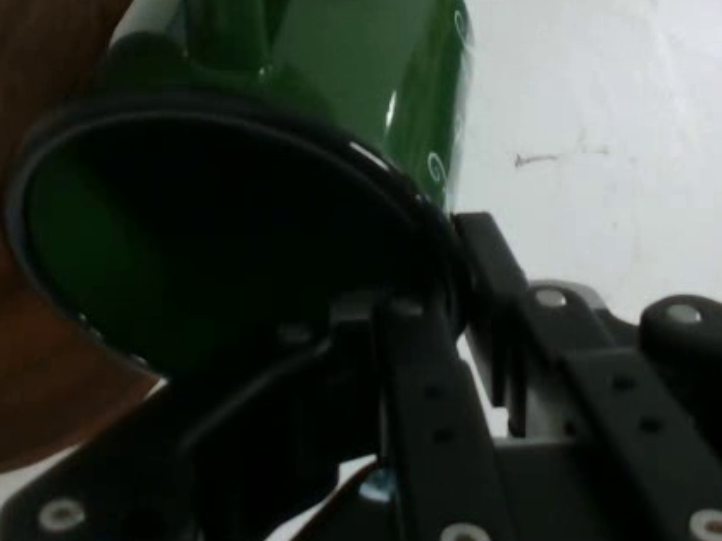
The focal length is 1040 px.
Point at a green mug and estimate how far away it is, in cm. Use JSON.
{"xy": [193, 204], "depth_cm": 22.8}
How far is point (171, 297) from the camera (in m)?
0.226
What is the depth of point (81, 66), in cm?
18.7
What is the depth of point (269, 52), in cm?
17.5
